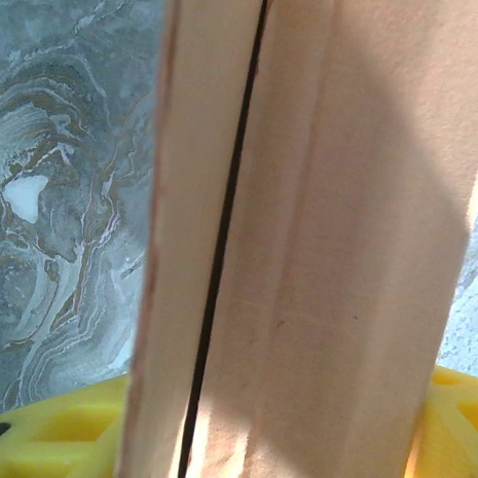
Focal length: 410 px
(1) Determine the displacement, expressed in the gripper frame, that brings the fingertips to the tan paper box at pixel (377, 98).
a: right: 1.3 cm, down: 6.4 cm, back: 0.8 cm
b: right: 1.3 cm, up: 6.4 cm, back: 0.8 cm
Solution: b
